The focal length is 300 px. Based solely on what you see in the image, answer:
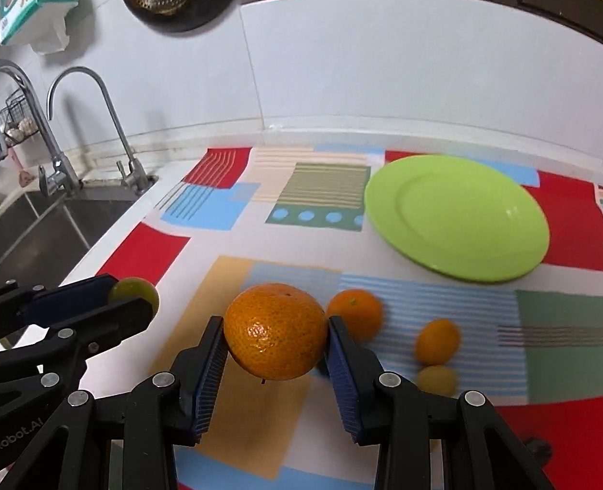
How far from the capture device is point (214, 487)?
134 mm

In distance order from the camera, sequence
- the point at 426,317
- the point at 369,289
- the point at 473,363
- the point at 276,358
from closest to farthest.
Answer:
1. the point at 276,358
2. the point at 473,363
3. the point at 426,317
4. the point at 369,289

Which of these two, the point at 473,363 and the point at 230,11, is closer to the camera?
the point at 473,363

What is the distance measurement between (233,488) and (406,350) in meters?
0.151

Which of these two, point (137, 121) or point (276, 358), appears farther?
point (137, 121)

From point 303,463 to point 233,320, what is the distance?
120 mm

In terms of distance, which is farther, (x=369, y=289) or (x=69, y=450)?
(x=369, y=289)

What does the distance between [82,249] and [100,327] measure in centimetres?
37.0

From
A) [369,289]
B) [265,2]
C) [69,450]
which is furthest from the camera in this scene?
[265,2]

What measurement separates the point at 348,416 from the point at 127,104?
24.25 inches

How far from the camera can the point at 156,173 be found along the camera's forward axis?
47.9 centimetres

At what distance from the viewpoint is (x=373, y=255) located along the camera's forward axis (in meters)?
0.271

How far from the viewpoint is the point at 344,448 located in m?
0.151

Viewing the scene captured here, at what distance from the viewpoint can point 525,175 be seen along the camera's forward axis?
1.059 ft

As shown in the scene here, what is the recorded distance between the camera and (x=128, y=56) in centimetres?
38.3

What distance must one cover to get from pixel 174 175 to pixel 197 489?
0.451 meters

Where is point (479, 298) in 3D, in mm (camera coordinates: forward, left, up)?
(219, -154, -45)

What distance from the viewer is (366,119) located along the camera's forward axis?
15.22 inches

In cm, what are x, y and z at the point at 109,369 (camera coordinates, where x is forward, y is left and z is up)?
(19.9, 16.3, -10.8)

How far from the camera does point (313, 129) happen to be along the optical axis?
1.349 ft

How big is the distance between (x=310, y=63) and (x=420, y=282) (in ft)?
1.019

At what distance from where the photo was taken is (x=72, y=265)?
0.340 meters

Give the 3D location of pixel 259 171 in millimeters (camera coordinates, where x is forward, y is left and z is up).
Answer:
(415, 59, 106)
